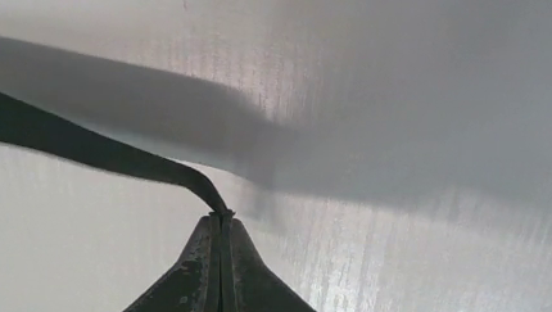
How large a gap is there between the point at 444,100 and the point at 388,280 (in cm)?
5.6

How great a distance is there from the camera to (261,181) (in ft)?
0.507

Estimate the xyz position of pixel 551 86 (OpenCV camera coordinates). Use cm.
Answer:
(5.6, -1.4, 11.9)

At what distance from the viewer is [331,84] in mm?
134

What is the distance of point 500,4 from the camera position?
4.50 inches

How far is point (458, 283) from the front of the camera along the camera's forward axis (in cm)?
15.0

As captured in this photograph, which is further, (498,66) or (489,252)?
(489,252)

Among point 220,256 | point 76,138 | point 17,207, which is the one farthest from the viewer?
point 17,207

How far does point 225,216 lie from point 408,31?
0.221ft

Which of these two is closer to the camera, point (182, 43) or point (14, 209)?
point (182, 43)

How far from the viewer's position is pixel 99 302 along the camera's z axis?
208mm

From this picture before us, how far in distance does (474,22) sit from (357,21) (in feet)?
0.078

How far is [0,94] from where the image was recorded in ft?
0.563

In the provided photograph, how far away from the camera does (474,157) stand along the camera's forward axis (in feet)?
0.431

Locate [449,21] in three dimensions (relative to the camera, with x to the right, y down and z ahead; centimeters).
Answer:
(3.6, -2.8, 11.9)

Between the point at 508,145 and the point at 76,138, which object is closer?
the point at 508,145

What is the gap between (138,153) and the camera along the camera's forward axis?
0.160m

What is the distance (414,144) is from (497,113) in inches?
0.77

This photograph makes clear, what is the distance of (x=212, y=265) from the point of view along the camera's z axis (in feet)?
0.344

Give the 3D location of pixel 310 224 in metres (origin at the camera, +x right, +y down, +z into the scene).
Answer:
(0.009, 0.019, 0.156)

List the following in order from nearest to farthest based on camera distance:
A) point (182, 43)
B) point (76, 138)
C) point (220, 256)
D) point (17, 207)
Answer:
point (220, 256)
point (182, 43)
point (76, 138)
point (17, 207)

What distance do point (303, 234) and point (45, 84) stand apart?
0.090m

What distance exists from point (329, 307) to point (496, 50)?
89mm
